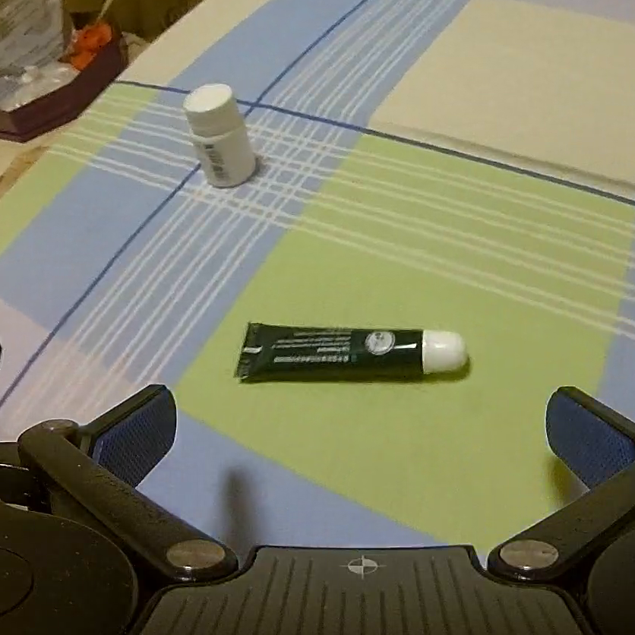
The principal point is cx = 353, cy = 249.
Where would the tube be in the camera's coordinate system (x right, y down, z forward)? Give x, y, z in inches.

[-0.1, 1.3, 7.7]

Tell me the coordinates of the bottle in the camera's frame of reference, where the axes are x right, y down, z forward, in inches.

[-2.6, -2.0, 10.3]

